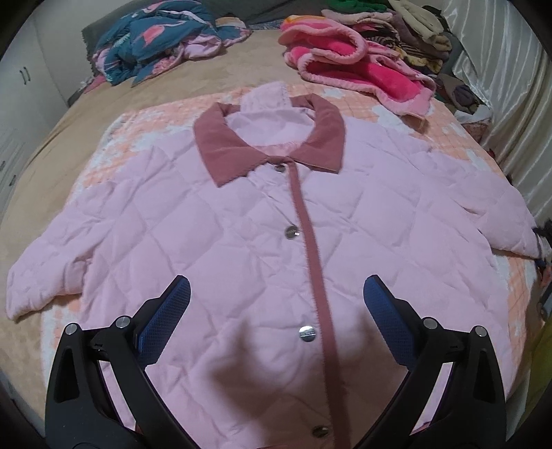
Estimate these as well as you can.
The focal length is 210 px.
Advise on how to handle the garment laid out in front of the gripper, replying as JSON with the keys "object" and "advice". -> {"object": "pale pink jacket", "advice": "Grip the fabric gently, avoid snagging the fasteners, and fold the sleeves inward before folding the body."}
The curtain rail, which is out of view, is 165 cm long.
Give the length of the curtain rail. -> The curtain rail is 165 cm long.
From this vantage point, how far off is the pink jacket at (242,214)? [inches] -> 8.9 in, roughly.
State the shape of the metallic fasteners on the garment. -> Round, like small discs
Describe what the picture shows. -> A pale pink jacket with a mauve collar and front strip lies spread out on a bed, with piles of colourful cloth behind it and black gripper fingers in the foreground.
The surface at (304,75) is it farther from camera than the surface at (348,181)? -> Yep.
